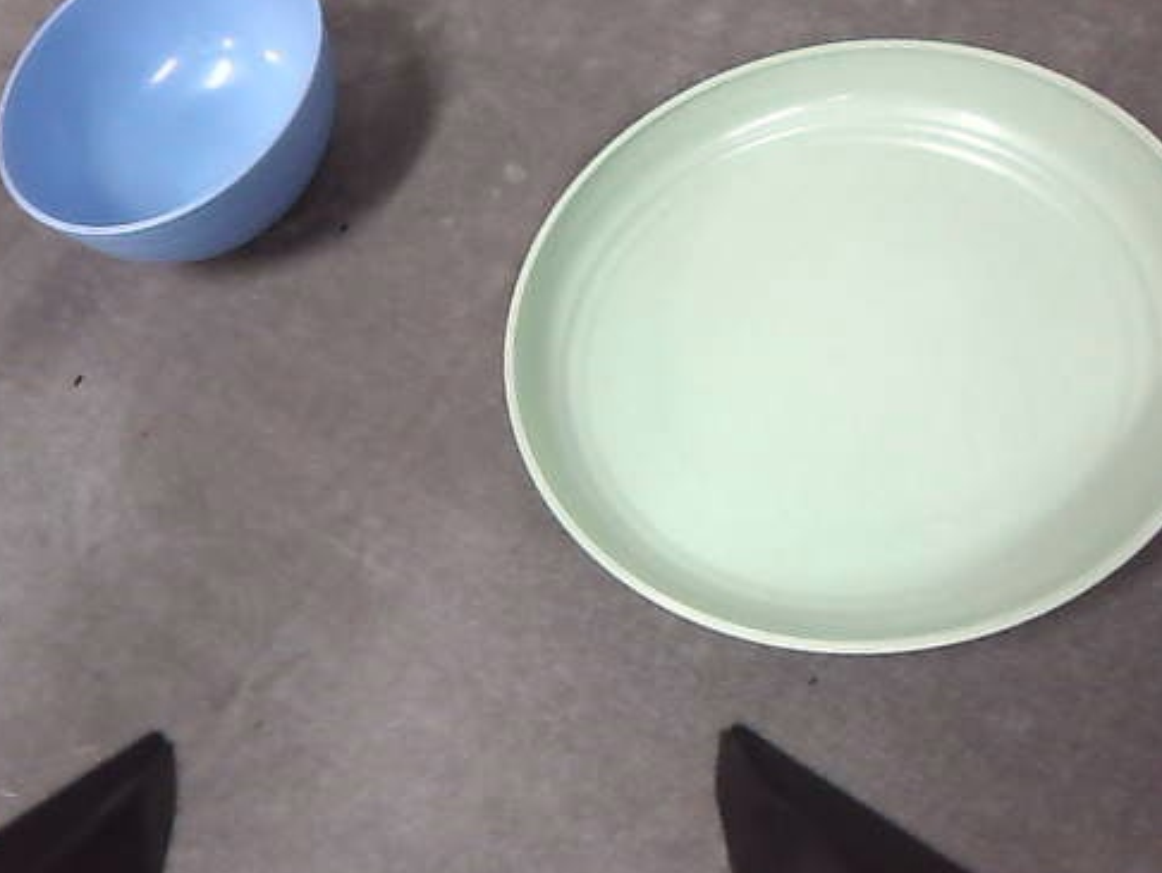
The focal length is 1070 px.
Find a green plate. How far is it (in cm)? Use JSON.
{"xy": [854, 343], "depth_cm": 33.8}
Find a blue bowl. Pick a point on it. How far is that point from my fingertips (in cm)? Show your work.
Where the fingertips would meet: pixel (453, 765), depth ≈ 12.3 cm
Blue bowl: pixel (168, 96), depth ≈ 44.9 cm
Ahead = object depth - fingertip depth = 44.9 - 12.3 = 32.6 cm
Right of the fingertips ≈ -11.6 cm
Down from the fingertips ≈ -20.0 cm
Distance = √(ahead² + right² + down²) = √(32.6² + (-11.6)² + (-20.0)²) = 40.0 cm
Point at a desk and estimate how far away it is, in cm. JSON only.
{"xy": [333, 630], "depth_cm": 35.7}
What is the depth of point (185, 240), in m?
0.383
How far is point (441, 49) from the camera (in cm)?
43.7
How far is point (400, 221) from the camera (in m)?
0.412
